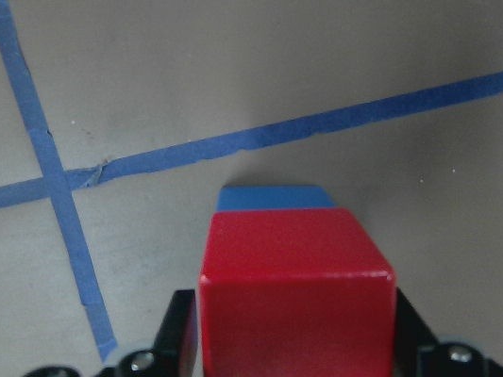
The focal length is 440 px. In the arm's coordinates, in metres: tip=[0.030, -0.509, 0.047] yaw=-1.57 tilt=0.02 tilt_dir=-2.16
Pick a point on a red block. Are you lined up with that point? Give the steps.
Red block: at (295, 303)
Where the gripper would land: (275, 257)
Error right in the picture ≈ -0.001 m
Error up in the picture ≈ 0.025 m (as if seen from straight overhead; perspective puts the point's pixel below the landing spot)
Picture right, in the arm's axes = (cos(yaw), sin(yaw)) = (cos(-1.57), sin(-1.57)) = (0.001, -1.000)
Picture up, in the arm's axes = (-sin(yaw), cos(yaw)) = (1.000, 0.001)
Move = error right × picture right + error up × picture up = -0.001 × (0.001, -1.000) + 0.025 × (1.000, 0.001) = (0.025, 0.001) m
Goal = tip + move = (0.030, -0.509) + (0.025, 0.001) = (0.055, -0.508) m
Distance to move = √(0.025² + 0.001²) = 0.025 m
Lined up (within 0.02 m)? 0.025 ≥ 0.02, so no
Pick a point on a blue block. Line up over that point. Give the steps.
Blue block: at (275, 197)
Where the gripper would land: (275, 257)
Error right in the picture ≈ -0.001 m
Error up in the picture ≈ 0.033 m
Picture right, in the arm's axes = (cos(yaw), sin(yaw)) = (cos(-1.57), sin(-1.57)) = (0.001, -1.000)
Picture up, in the arm's axes = (-sin(yaw), cos(yaw)) = (1.000, 0.001)
Move = error right × picture right + error up × picture up = -0.001 × (0.001, -1.000) + 0.033 × (1.000, 0.001) = (0.033, 0.001) m
Goal = tip + move = (0.030, -0.509) + (0.033, 0.001) = (0.063, -0.508) m
Distance to move = √(0.033² + 0.001²) = 0.033 m
Lined up already (within 0.02 m)? 0.033 ≥ 0.02, so no
